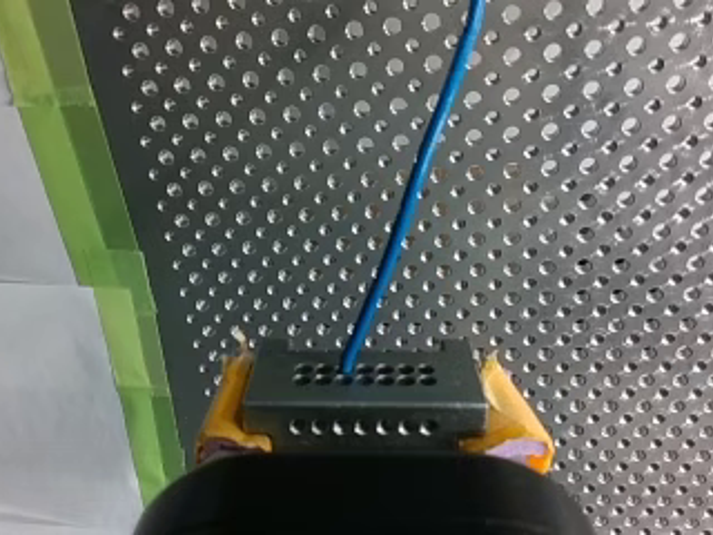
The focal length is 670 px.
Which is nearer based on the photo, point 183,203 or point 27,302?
point 183,203

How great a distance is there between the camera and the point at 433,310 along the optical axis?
42.2cm

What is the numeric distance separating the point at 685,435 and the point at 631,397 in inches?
1.79

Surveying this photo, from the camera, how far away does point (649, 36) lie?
33.5 cm

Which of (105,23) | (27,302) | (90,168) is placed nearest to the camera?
(105,23)

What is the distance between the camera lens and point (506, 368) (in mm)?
430

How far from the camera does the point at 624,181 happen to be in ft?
1.205

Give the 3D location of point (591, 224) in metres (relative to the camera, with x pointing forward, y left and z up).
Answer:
(0.380, -0.133, 0.024)

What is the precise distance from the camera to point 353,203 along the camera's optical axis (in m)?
0.396

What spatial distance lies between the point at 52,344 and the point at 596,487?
39.6cm

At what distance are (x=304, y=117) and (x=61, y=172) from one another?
159 millimetres

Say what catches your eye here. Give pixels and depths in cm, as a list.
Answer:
- perforated metal table (602,224): 37.9 cm

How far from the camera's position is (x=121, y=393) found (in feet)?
1.599

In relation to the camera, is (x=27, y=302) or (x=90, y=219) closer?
(x=90, y=219)

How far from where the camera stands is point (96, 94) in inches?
15.37

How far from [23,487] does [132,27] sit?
0.409 m

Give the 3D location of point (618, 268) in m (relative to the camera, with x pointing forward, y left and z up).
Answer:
(0.391, -0.152, -0.001)

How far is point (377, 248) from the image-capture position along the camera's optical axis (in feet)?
1.332
